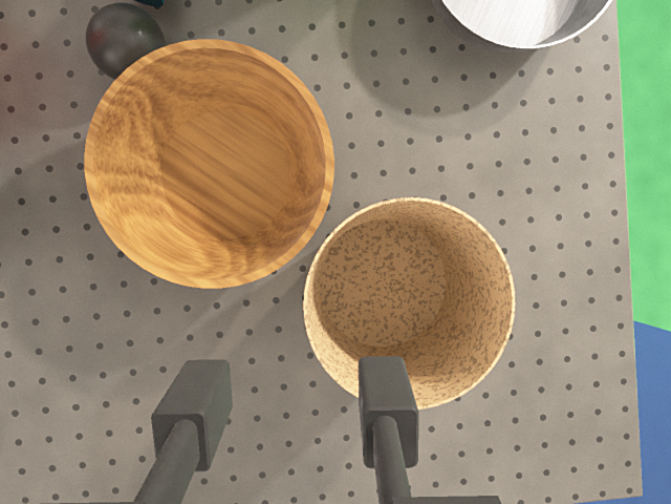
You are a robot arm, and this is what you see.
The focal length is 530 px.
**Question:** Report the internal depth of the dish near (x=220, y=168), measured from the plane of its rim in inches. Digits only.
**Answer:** 2.1

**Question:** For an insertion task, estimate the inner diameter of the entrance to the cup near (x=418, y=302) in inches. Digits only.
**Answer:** 3.8

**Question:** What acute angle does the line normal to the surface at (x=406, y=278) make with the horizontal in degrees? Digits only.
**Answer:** 90

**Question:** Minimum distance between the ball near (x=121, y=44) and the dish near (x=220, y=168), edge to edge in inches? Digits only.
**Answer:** 0.5

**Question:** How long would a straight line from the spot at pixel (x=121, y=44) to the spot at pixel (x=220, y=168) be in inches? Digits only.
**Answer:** 3.4

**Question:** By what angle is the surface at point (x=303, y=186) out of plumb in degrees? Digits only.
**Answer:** 26

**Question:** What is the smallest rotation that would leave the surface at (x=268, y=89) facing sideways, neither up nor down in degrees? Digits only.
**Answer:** 21

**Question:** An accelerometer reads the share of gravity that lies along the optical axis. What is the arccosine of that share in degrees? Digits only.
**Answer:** 4

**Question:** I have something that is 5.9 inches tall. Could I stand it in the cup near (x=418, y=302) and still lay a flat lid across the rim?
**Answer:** No

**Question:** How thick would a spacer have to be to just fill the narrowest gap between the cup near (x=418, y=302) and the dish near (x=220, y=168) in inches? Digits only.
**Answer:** 0.3

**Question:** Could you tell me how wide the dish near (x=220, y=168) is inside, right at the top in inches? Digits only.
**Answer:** 4.7

